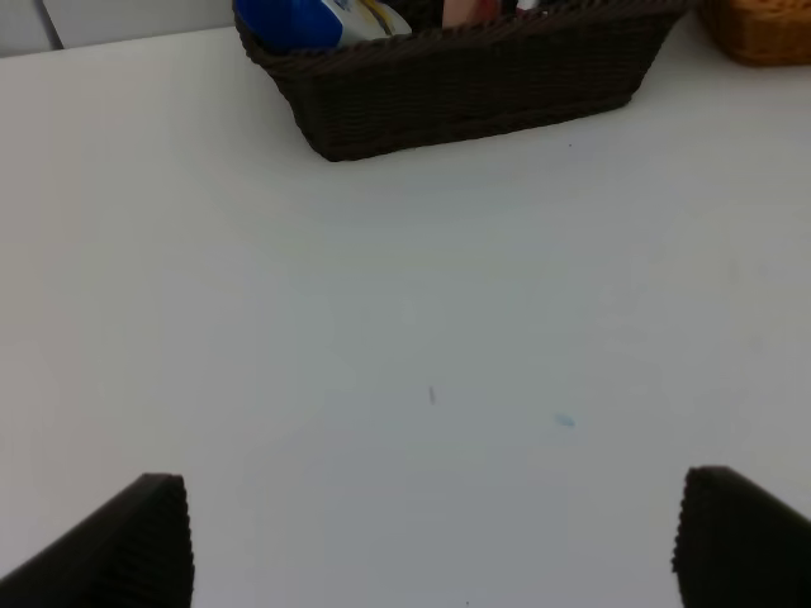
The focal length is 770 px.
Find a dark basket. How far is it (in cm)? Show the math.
Position in the image: (469, 76)
Opposite edges: (277, 84), (648, 69)
Size in the image = √((648 - 277)² + (84 - 69)²) = 371 px
Real size ≈ 24.9 cm
Distance from the camera = focal length · real size / size in the image = 770 · 24.9 / 371 = 51.7 cm
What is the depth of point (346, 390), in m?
0.427
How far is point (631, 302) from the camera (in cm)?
45.9
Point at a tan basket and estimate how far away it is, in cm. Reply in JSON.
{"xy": [767, 31], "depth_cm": 53.4}
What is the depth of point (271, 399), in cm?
42.5
